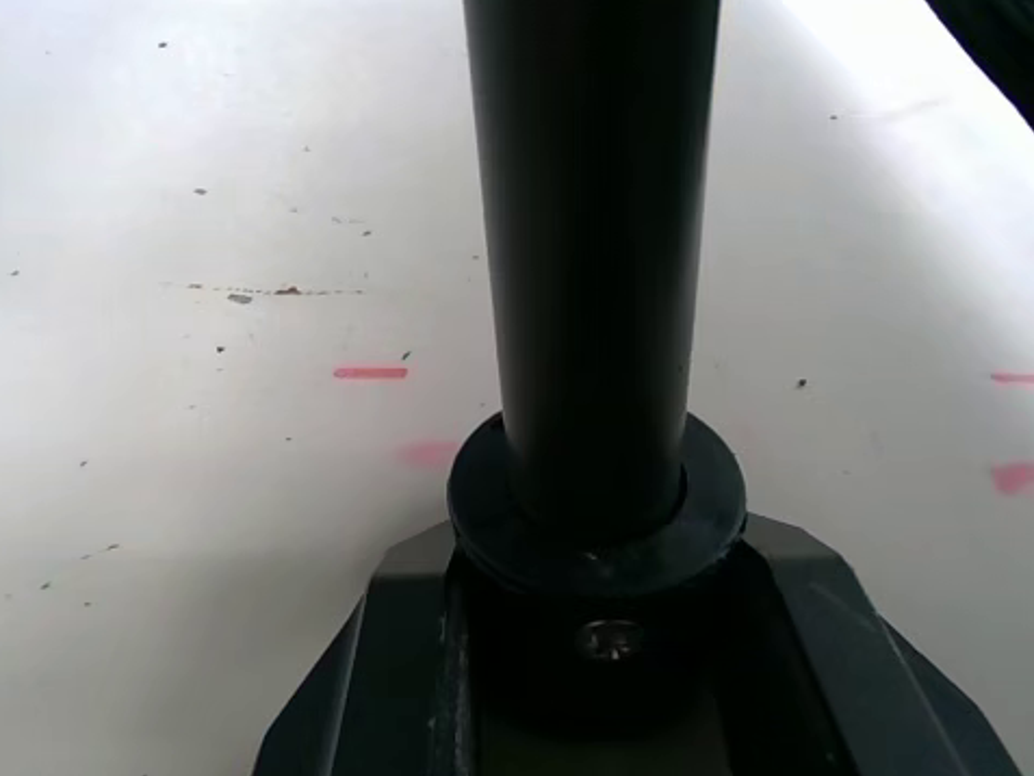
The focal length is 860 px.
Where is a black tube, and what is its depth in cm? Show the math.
Position in the image: (584, 330)
Edge pixels: (488, 240), (699, 240)
Size in pixels = 699 − 488 = 211 px
True size ≈ 1.5 cm
Distance = focal length × true size / size in pixels = 860 × 1.5 / 211 = 6.1 cm
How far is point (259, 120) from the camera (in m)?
0.19
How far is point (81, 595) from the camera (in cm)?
10.4
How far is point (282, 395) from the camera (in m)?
0.13
